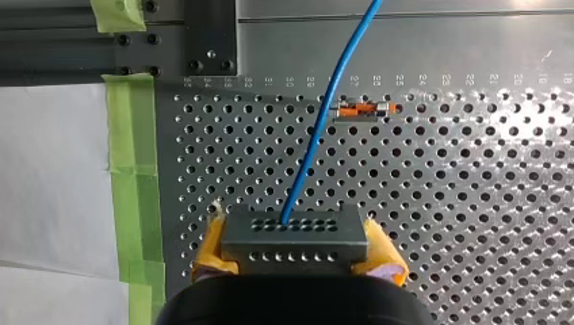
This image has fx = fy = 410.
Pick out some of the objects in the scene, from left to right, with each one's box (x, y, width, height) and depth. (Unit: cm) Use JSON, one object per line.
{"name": "white paper sheet", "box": [0, 267, 129, 58], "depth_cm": 46.3}
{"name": "white paper sheet", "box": [0, 84, 118, 195], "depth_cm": 43.6}
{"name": "green tape strip", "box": [103, 74, 62, 246], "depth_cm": 40.8}
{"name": "green tape strip", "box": [129, 284, 25, 41], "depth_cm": 43.8}
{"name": "black metal bracket", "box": [184, 0, 54, 76], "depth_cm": 38.0}
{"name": "orange cylindrical component", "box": [338, 103, 38, 13], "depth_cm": 22.1}

